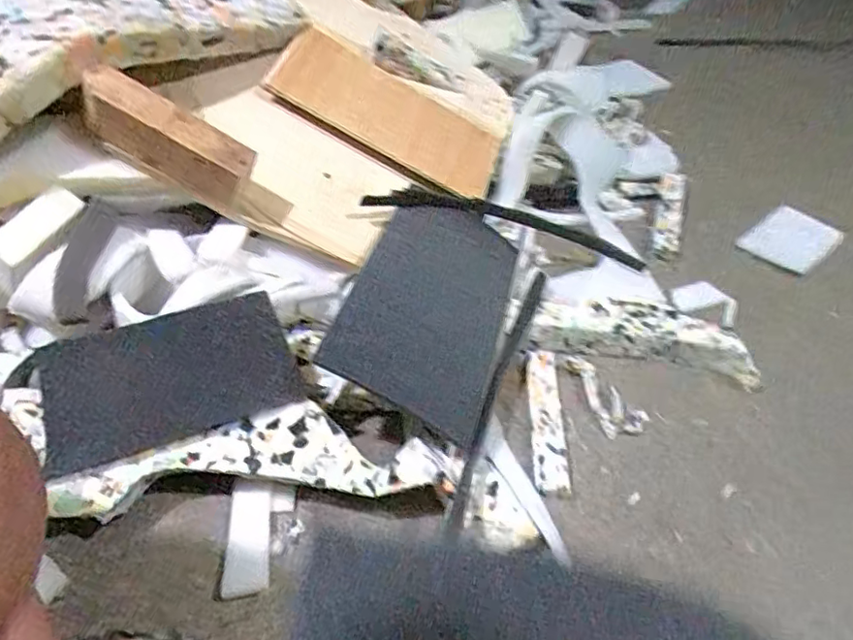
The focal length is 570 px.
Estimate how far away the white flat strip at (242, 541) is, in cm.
52.9
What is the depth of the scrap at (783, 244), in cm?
83.9
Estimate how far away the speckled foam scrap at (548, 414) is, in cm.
62.1
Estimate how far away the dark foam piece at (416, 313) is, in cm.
66.1
